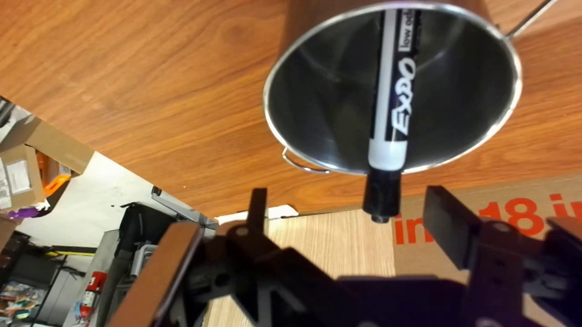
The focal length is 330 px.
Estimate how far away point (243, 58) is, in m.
0.208
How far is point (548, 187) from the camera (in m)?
0.263
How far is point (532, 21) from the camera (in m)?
0.157
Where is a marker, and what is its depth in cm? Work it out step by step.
Pixel: (401, 21)
Edge pixels: (372, 113), (409, 117)
Size in the image = √((409 − 372)² + (117 − 113)²) = 37 px
Physical size ≈ 1.4 cm
Distance from the camera = focal length × physical size ÷ size in the image = 330 × 1.4 ÷ 37 = 12.5 cm
